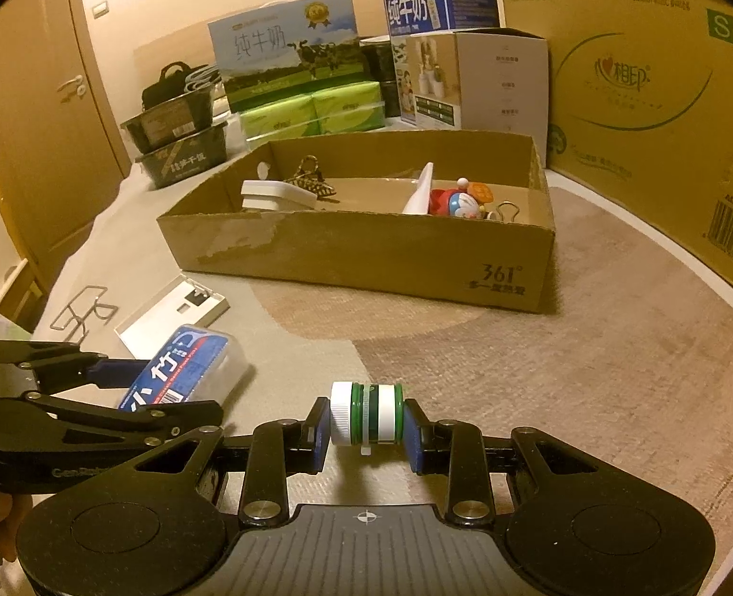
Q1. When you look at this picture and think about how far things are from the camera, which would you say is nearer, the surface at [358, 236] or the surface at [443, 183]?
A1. surface at [358, 236]

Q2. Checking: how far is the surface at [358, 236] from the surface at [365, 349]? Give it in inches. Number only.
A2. 2.9

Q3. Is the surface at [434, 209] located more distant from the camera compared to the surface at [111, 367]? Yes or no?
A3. Yes.

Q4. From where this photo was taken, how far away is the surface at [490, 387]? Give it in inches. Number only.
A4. 7.4

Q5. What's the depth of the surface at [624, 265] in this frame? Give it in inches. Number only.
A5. 9.7

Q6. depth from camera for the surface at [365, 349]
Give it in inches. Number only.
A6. 8.7

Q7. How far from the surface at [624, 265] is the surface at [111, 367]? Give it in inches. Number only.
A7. 15.4

